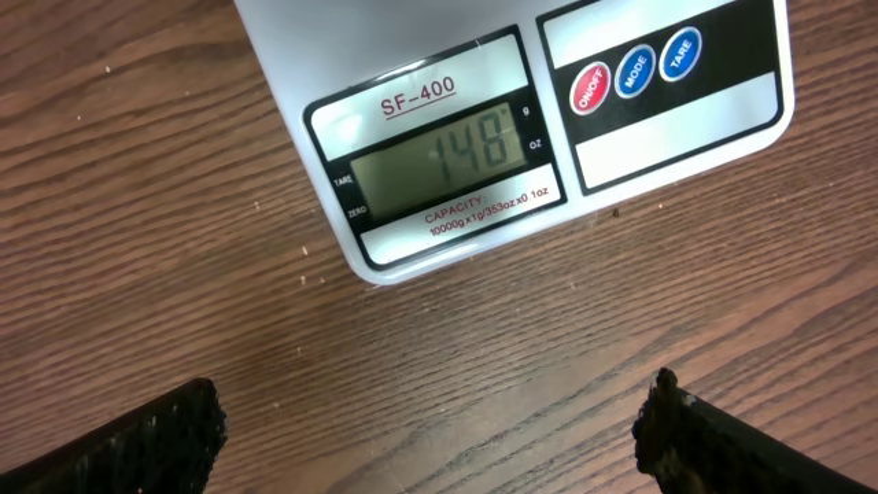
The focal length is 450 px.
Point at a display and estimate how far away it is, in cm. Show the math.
Position in the image: (416, 172)
Endpoints: (362, 192), (517, 133)
Apparent size = √((517 − 362)² + (192 − 133)²) = 166 px
True size ≈ 5.1 cm
Distance = focal length × true size / apparent size = 450 × 5.1 / 166 = 13.8 cm
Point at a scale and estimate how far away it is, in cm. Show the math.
Position in the image: (489, 115)
Endpoints: (295, 142), (771, 142)
Apparent size = 771 − 295 = 476 px
True size ≈ 15.2 cm
Distance = focal length × true size / apparent size = 450 × 15.2 / 476 = 14.4 cm
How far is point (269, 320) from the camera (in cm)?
16.4
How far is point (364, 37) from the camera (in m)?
0.127
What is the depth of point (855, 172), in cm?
16.1
